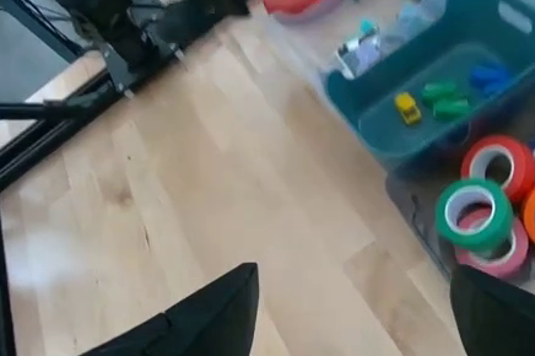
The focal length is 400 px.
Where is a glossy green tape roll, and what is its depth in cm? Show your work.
Position in the image: (471, 192)
Opposite edges: (436, 215), (512, 215)
Size in the image = 512 − 436 = 76 px
Physical size ≈ 6.2 cm
Depth = focal length × physical size / size in the image = 400 × 6.2 / 76 = 32.6 cm
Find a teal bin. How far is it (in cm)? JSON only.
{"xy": [490, 31], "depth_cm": 43.5}
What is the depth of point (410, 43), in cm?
45.9
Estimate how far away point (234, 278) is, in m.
0.09
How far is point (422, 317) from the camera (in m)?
0.37
